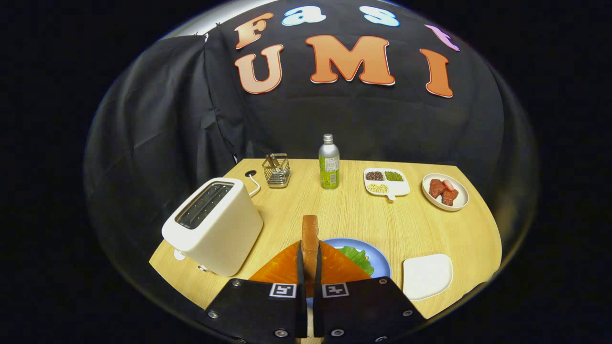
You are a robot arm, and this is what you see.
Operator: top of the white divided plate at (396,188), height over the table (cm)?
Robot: 1.8cm
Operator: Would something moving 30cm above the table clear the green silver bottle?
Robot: Yep
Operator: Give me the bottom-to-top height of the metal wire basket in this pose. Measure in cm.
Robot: 15.2cm
